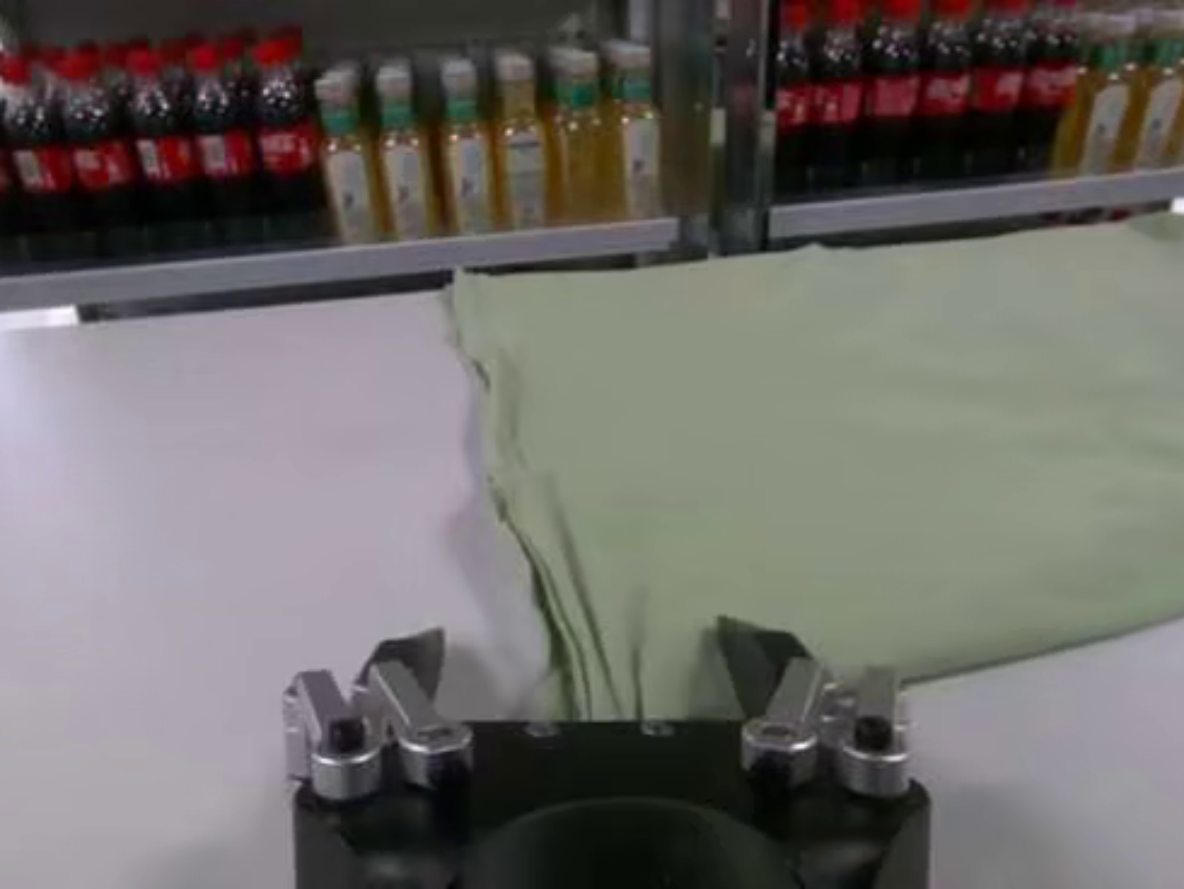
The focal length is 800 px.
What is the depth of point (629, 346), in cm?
43.4
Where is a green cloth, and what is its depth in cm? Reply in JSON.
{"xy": [938, 455], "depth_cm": 31.4}
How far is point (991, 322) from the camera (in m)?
0.438
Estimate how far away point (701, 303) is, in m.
0.489
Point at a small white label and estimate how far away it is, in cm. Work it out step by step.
Location: (643, 201)
Edge pixels: (639, 119), (643, 218)
Apparent span = sqrt((643 - 639)^2 + (218 - 119)^2) = 99 px
Real span ≈ 11.7 cm
Depth = focal length * real span / apparent span = 800 * 11.7 / 99 = 94.5 cm
